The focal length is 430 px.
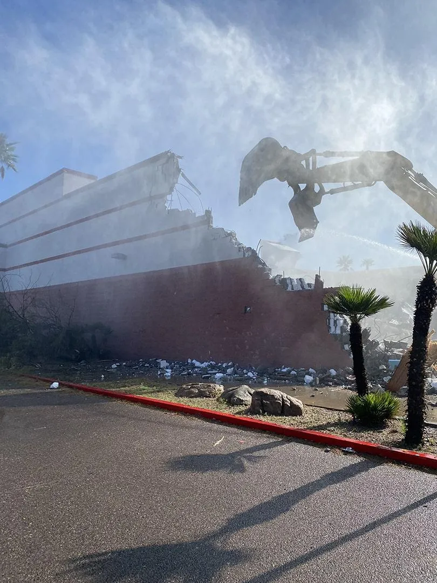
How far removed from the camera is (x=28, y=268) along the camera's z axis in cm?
2469

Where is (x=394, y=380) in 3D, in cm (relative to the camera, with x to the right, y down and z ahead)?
(367, 186, 895)

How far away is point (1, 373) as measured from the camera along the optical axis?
1305cm

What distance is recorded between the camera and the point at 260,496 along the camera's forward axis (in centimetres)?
361

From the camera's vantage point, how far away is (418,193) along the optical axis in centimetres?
855

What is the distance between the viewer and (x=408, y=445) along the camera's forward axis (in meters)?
4.96

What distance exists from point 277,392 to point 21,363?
1043cm

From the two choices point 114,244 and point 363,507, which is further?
point 114,244

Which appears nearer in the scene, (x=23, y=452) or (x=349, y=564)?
(x=349, y=564)

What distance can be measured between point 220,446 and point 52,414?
11.0 feet

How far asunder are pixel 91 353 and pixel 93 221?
6.75m

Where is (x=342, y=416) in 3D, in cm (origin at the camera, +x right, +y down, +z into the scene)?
(194, 196, 671)

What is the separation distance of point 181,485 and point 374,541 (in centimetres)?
170

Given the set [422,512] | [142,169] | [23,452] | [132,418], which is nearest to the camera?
[422,512]

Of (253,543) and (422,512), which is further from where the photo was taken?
(422,512)

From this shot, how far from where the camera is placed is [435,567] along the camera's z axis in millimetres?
2545

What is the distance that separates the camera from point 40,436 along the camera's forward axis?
18.5ft

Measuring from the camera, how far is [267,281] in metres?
12.1

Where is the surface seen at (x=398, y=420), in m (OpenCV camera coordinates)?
(2.66, 1.91, 6.33)

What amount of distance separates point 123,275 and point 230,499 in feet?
45.8

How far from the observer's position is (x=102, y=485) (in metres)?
3.87

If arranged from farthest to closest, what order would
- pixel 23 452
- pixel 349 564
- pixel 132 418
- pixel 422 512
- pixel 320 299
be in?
pixel 320 299
pixel 132 418
pixel 23 452
pixel 422 512
pixel 349 564

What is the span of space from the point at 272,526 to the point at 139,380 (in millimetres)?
8338
